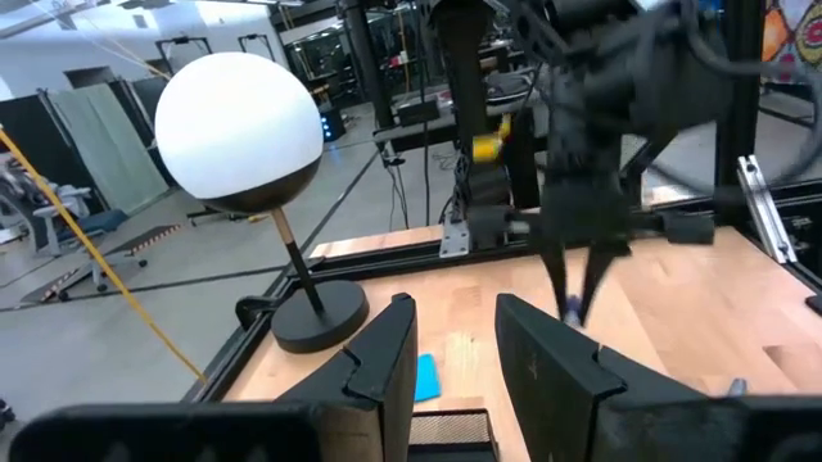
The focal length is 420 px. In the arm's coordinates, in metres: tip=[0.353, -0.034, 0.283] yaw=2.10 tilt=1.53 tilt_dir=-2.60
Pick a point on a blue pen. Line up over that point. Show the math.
Blue pen: at (570, 309)
Spot straight below the gripper: below the picture
Error right in the picture ≈ 0.090 m
Error up in the picture ≈ 0.216 m
Picture right, in the arm's axes = (cos(yaw), sin(yaw)) = (cos(2.10), sin(2.10)) = (-0.505, 0.863)
Picture up, in the arm's axes = (-sin(yaw), cos(yaw)) = (-0.863, -0.505)
Move = error right × picture right + error up × picture up = 0.090 × (-0.505, 0.863) + 0.216 × (-0.863, -0.505) = (-0.232, -0.031) m
Target = tip + move = (0.353, -0.034) + (-0.232, -0.031) = (0.121, -0.065) m
Length of the move = √((-0.232)² + (-0.031)²) = 0.234 m
Lined up to begin with (within 0.02 m)? 0.234 ≥ 0.02, so no
